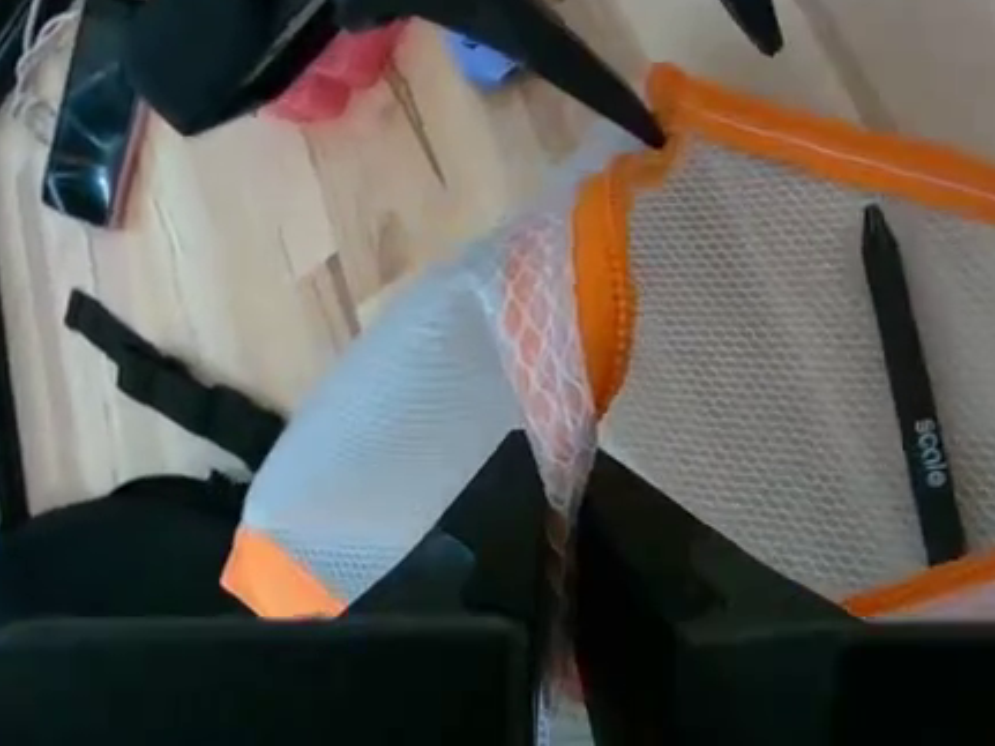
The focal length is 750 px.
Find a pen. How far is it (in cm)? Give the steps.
Pixel: (922, 430)
Edges: (873, 205), (949, 560)
Apparent span = sqrt((949 - 873)^2 + (560 - 205)^2) = 363 px
Actual span ≈ 10.4 cm
Depth = focal length * actual span / apparent span = 750 * 10.4 / 363 = 21.5 cm
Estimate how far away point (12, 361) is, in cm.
57.8
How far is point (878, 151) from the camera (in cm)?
22.6
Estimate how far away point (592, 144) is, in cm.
27.9
